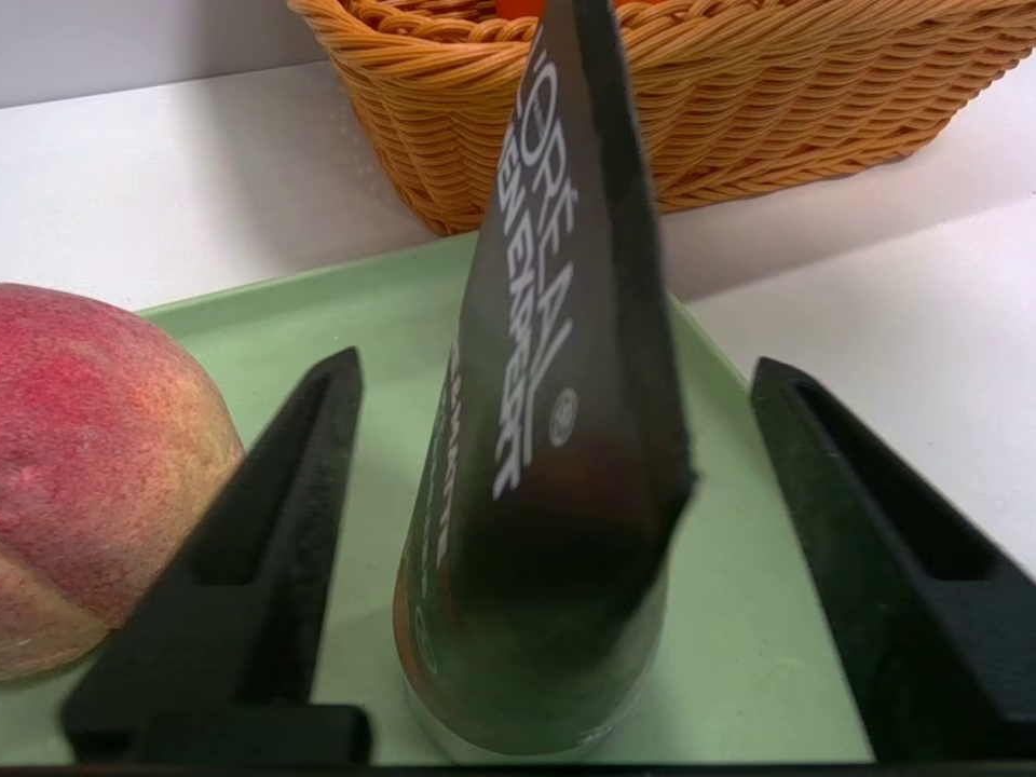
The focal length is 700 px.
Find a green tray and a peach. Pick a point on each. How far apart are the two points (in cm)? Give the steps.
Green tray: at (745, 697), depth ≈ 14.8 cm
Peach: at (25, 440), depth ≈ 10.2 cm
Offset in the image plane ≈ 13.5 cm
Depth offset = 14.8 − 10.2 = 4.6 cm
Straight-line distance = √(offset in the image plane² + depth offset²) = √(13.5² + 4.6²) = 14.3 cm
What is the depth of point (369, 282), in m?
0.220
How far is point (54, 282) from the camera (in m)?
0.226
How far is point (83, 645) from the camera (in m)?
0.125
